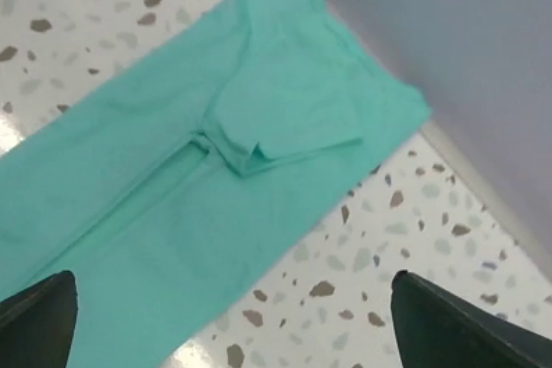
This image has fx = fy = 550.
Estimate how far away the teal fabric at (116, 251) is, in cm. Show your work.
True span ≈ 22.6 cm
Edges: (33, 136), (181, 342)
Span in pixels = √((181 - 33)² + (342 - 136)²) = 254 px
Depth = focal length × true span / span in pixels = 550 × 22.6 / 254 = 48.9 cm
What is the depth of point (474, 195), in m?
0.568
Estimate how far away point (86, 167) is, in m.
0.490
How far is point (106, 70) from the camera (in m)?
0.518
